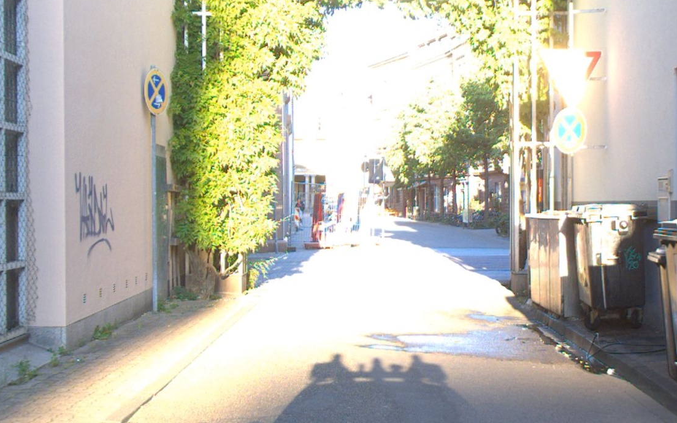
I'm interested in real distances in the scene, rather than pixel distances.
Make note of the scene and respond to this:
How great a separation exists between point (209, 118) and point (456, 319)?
4931mm

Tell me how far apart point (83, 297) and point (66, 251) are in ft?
2.18

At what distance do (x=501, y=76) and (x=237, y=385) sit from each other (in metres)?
9.02

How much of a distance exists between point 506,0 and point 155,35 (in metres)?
5.60

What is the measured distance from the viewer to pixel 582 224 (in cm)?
1143

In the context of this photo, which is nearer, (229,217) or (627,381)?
(627,381)

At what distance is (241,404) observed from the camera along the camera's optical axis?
24.4 ft

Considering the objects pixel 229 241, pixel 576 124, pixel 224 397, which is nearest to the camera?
pixel 224 397

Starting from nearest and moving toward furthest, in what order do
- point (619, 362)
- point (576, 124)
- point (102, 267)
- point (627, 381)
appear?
point (627, 381), point (619, 362), point (102, 267), point (576, 124)

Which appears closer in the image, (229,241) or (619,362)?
(619,362)

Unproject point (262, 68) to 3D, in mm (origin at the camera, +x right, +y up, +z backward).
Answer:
(-1191, 2127, -15579)

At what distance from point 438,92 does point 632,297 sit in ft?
223

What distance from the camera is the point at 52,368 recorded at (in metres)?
8.95

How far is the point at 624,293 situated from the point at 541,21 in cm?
611

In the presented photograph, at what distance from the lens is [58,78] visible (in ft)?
31.4

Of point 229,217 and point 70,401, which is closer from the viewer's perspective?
point 70,401

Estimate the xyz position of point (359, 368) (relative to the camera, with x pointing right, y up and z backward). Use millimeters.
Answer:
(200, -1391, -9214)

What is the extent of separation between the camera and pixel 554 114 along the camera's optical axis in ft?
51.2

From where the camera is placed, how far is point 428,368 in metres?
9.36

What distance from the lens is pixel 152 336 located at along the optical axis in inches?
432

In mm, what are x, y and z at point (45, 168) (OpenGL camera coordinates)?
(-2768, 385, -9523)

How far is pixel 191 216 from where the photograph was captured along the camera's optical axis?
15113 millimetres

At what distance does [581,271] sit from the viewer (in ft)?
39.7
